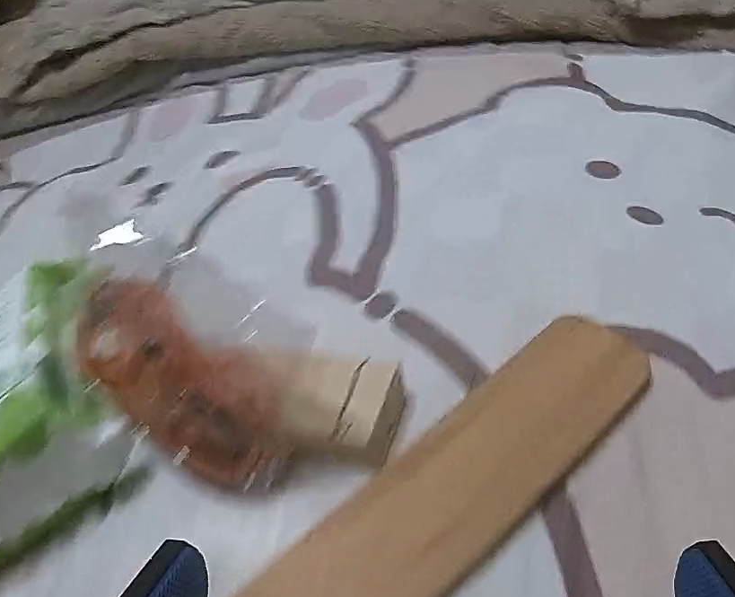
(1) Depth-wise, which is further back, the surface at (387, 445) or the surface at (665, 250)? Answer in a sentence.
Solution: In terms of distance to the camera, between the surface at (387, 445) and the surface at (665, 250) the larger belongs to the surface at (665, 250).
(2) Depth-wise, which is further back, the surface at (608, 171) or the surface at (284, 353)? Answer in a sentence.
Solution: In terms of distance to the camera, between the surface at (608, 171) and the surface at (284, 353) the larger belongs to the surface at (608, 171).
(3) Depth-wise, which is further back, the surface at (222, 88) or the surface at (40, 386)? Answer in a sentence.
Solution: In terms of distance to the camera, between the surface at (222, 88) and the surface at (40, 386) the larger belongs to the surface at (222, 88).
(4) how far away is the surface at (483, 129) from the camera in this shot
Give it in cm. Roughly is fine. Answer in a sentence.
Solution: The z-distance from the camera to the surface at (483, 129) is 33 cm.
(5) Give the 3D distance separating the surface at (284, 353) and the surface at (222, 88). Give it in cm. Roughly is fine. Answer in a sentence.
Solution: distance from the surface at (284, 353) to the surface at (222, 88) is roughly 37 cm
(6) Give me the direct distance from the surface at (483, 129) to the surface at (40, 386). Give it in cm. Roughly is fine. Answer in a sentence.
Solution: The vector from the surface at (483, 129) to the surface at (40, 386) has a length of 28 cm.
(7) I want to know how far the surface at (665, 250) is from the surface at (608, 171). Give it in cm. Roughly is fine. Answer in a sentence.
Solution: Measured in 3D, the distance from the surface at (665, 250) to the surface at (608, 171) is 7 cm.
